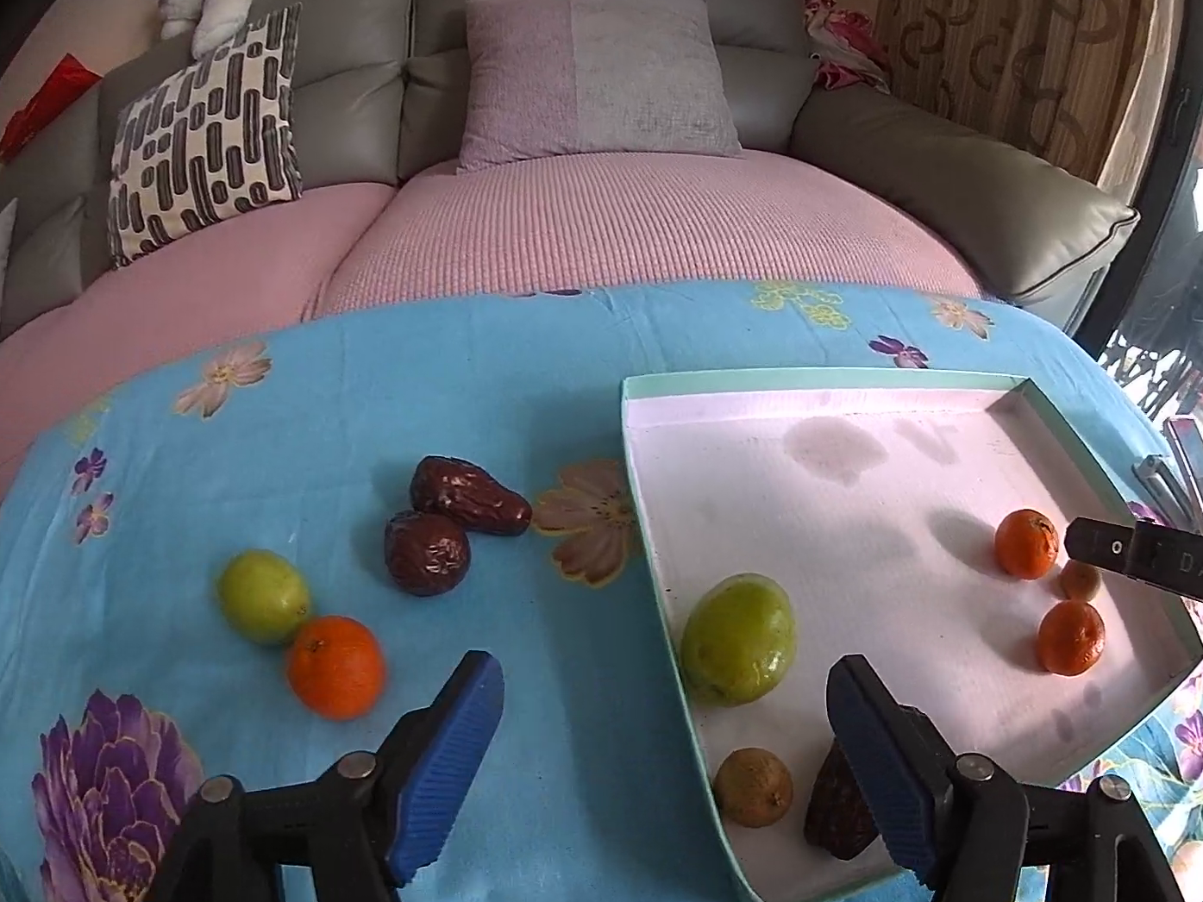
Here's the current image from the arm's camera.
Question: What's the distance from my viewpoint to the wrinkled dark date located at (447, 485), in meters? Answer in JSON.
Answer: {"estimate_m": 0.208}

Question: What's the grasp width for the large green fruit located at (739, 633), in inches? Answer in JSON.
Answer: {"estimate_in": 1.5}

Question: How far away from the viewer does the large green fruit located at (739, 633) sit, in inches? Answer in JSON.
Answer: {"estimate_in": 6.5}

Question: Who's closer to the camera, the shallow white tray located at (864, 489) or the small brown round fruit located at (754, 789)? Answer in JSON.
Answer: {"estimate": "small brown round fruit"}

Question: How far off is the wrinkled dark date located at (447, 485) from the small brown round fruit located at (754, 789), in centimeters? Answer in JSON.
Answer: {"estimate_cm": 16.4}

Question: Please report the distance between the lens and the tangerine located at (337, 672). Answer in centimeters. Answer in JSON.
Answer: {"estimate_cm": 15.2}

